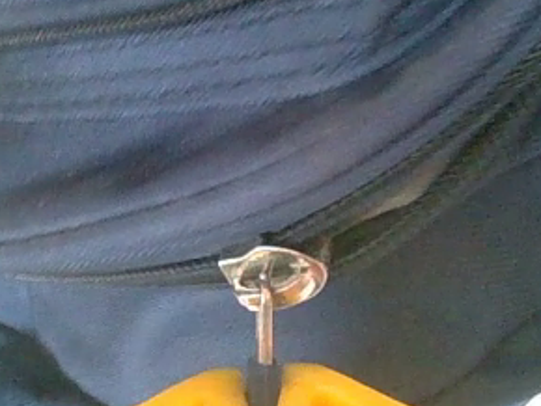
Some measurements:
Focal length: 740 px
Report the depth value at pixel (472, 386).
Pixel (472, 386) sits about 16.1 centimeters away.
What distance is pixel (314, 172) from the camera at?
Close to 11.4 centimeters.
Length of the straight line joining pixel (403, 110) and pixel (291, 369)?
Close to 4.5 centimeters.
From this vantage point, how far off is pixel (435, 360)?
Somewhere near 15.5 centimeters.
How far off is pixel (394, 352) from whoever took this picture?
Around 15.2 centimeters.
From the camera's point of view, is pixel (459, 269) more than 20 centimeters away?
no
